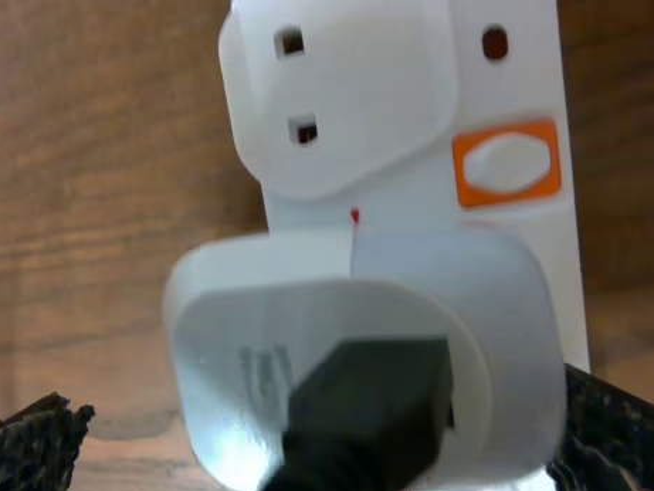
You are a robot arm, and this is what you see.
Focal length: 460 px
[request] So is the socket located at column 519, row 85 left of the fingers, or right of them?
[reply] right
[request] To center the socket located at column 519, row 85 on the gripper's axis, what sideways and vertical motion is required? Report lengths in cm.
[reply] 4.6 right, 6.4 up
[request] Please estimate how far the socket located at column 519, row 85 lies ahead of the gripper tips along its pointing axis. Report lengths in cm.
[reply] 2.3
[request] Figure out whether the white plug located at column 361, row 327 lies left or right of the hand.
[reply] right
